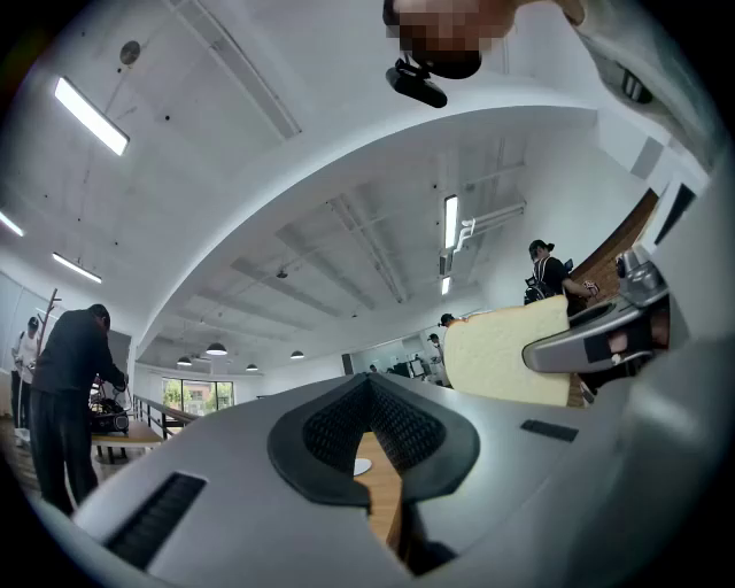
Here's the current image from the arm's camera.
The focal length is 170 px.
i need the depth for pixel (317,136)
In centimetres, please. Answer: around 154.6 centimetres
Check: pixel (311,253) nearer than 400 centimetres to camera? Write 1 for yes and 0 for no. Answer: 1
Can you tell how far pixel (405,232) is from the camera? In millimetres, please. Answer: around 3351 millimetres
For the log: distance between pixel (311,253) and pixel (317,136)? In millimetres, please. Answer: around 2034 millimetres
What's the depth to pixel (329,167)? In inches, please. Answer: around 32.7 inches
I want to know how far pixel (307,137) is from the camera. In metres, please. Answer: around 1.537 metres
